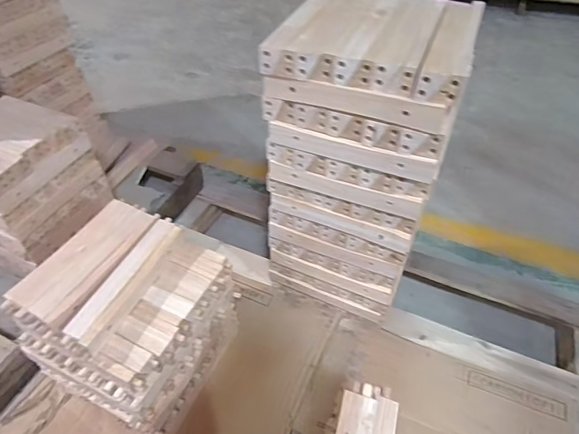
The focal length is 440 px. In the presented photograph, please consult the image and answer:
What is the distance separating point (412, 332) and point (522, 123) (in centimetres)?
118.5

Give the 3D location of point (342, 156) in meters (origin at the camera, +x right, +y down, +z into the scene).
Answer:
(0.078, -0.091, 0.660)

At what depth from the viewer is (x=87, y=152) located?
995mm

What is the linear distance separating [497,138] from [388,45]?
4.099 feet

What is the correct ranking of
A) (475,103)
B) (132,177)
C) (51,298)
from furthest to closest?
(475,103) → (132,177) → (51,298)

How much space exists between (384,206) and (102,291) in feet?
1.53

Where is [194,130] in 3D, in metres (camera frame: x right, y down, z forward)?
(-0.381, -0.349, 1.717)

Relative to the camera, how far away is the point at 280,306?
97.8 cm

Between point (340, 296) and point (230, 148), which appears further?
point (230, 148)

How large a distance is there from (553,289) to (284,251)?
2.406 feet

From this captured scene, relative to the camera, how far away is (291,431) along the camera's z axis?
791mm

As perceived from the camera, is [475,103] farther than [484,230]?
Yes

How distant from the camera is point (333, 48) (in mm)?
570

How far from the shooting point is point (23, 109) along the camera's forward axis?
101.2 centimetres

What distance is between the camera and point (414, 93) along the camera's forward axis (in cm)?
54.6

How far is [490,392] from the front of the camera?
2.739ft

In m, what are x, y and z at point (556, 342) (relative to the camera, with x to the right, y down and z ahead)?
(0.611, 0.286, 1.050)

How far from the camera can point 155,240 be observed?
758 mm

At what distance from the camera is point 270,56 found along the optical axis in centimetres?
58.8

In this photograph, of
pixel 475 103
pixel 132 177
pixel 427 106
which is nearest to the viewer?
pixel 427 106

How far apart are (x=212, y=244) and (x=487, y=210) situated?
0.88 meters

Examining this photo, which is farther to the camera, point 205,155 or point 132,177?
point 205,155

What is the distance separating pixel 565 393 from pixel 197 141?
4.452ft
